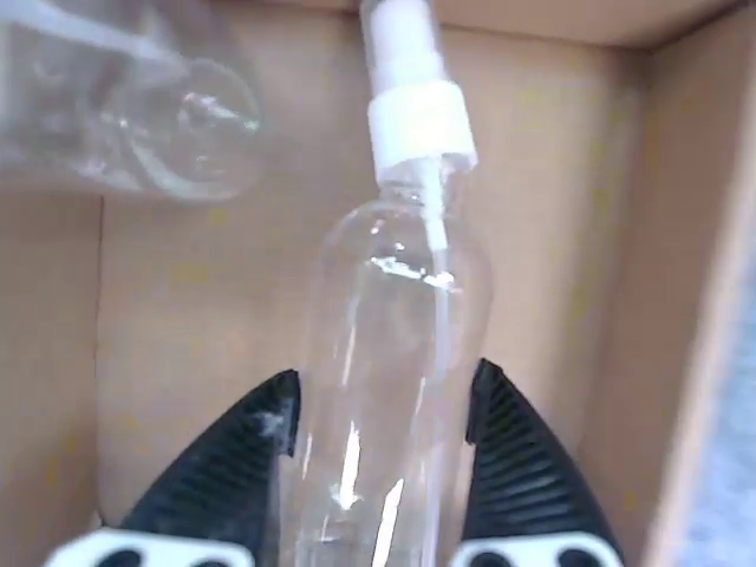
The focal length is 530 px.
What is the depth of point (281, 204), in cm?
14.7
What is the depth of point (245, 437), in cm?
9.8
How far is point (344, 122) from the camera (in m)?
0.14
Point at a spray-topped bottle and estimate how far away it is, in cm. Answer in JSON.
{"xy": [399, 304], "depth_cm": 13.2}
